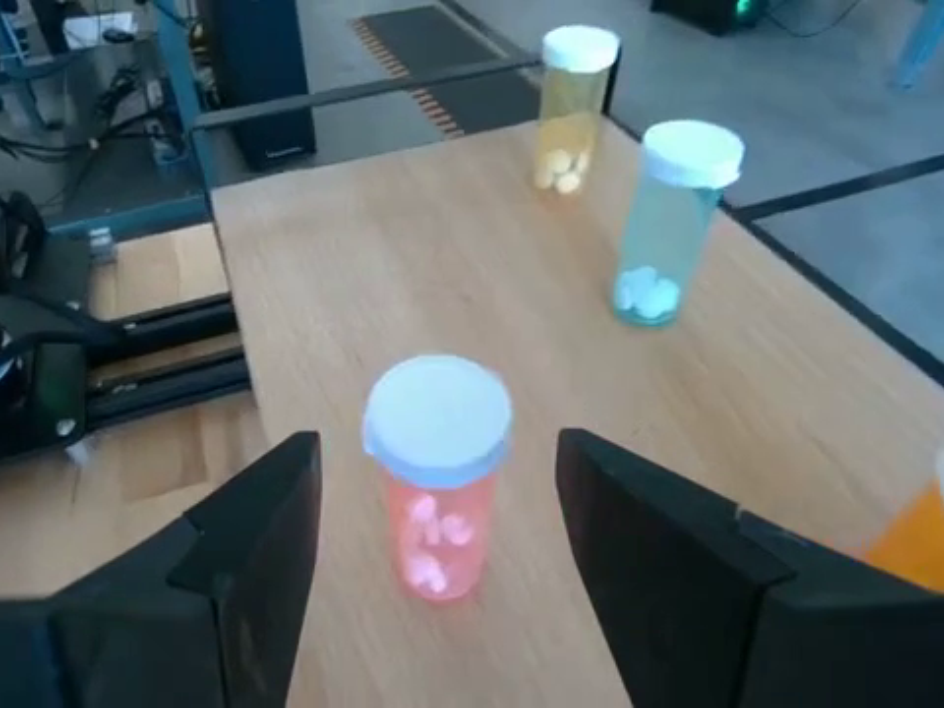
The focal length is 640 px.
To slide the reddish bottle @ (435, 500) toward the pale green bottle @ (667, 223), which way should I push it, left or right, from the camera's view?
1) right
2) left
1
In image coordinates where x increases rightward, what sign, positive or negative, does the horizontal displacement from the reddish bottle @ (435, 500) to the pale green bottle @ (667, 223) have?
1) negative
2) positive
2
